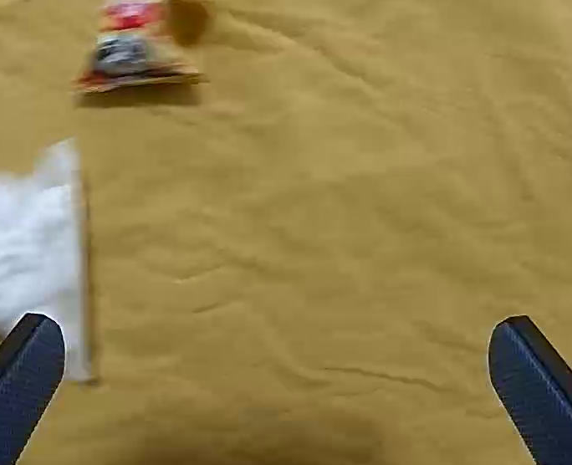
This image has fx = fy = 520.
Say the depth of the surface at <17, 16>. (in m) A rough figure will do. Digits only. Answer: 0.29
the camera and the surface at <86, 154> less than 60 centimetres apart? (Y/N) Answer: Y
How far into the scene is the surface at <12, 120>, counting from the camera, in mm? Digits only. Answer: 289
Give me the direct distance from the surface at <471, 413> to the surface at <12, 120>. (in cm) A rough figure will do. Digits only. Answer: 33
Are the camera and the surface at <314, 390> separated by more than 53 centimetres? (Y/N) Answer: N
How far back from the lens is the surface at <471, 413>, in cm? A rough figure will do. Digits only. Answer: 27
